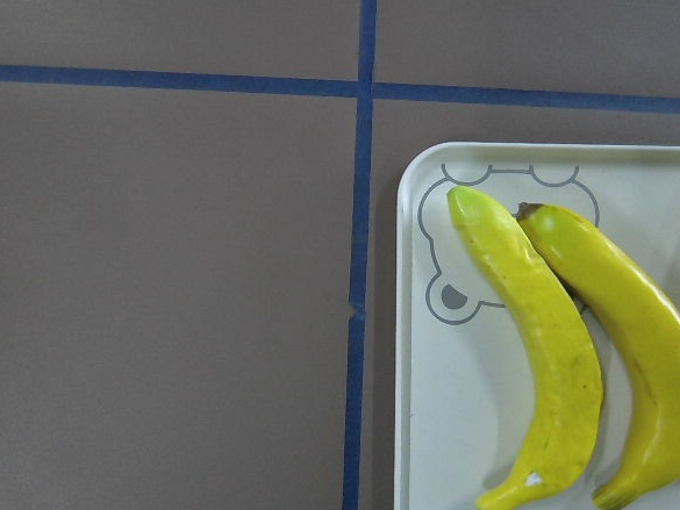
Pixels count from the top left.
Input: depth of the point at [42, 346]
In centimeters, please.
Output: Roughly 32.3 centimeters.
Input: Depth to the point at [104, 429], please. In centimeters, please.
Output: Roughly 32.6 centimeters.
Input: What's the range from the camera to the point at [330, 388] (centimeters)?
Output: Roughly 33.5 centimeters.
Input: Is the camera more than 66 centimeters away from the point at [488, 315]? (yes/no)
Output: No.
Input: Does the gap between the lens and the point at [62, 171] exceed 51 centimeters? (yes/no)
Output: No.
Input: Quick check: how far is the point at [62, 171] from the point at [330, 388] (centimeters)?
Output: Roughly 20.9 centimeters.
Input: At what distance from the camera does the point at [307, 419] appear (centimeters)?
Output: Roughly 33.4 centimeters.
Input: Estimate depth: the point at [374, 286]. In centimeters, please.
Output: Roughly 33.5 centimeters.
